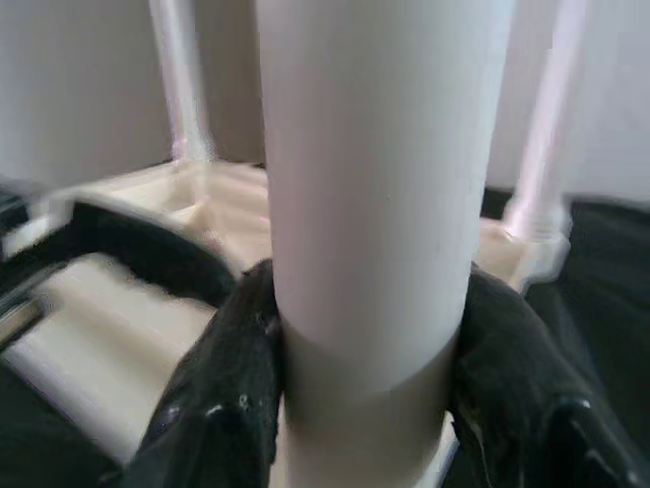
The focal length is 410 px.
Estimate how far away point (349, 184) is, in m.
0.06
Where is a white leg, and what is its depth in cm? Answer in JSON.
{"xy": [380, 88], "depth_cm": 5.4}
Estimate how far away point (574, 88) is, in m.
0.35
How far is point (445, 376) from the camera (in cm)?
7.1
